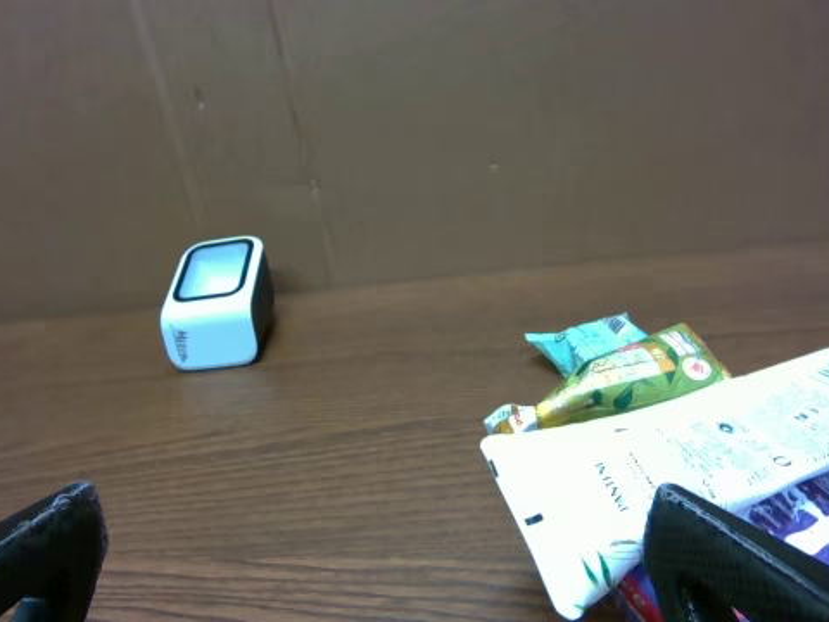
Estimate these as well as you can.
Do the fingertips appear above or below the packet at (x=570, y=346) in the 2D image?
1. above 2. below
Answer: 2.
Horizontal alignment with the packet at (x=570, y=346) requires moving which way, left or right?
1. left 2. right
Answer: 2.
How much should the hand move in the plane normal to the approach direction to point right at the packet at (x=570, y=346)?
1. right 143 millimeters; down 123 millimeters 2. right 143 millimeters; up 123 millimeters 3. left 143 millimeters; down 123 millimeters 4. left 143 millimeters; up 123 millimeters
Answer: 1.
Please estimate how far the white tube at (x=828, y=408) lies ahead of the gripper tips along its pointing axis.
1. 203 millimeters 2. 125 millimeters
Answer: 2.
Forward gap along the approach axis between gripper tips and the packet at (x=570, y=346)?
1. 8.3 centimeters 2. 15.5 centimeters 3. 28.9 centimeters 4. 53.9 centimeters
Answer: 3.
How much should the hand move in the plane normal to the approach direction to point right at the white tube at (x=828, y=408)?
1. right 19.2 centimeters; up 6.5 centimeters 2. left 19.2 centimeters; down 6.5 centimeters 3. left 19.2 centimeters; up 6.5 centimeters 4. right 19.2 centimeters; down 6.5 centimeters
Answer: 4.
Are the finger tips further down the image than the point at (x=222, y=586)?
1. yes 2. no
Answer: 2.
